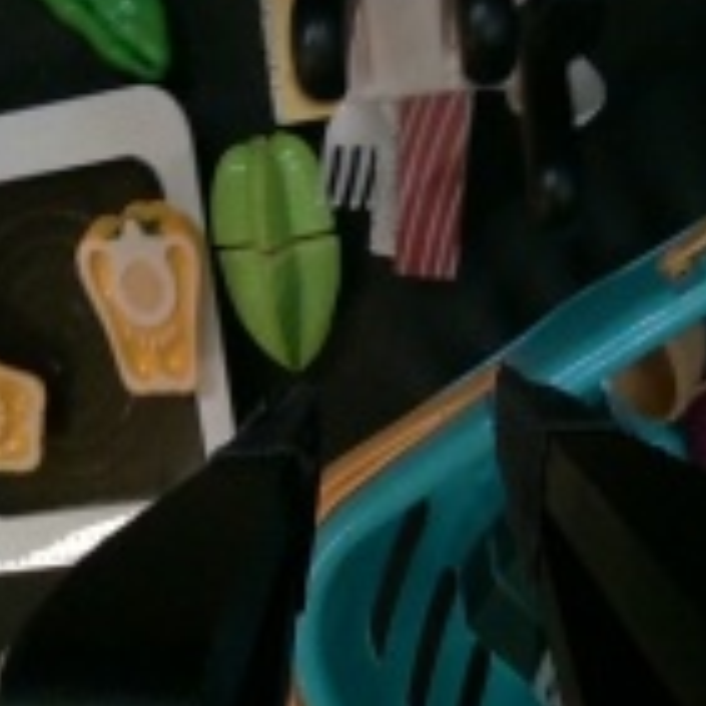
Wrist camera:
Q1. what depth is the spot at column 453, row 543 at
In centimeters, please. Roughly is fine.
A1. 38 cm.

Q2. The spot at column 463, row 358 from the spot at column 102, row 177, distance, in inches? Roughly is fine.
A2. 7 in.

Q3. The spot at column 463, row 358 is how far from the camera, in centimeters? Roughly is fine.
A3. 36 cm.

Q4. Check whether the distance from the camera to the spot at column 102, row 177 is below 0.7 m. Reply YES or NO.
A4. YES.

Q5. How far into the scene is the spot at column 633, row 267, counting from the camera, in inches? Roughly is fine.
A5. 9 in.

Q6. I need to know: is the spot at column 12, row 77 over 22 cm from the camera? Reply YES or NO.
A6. YES.

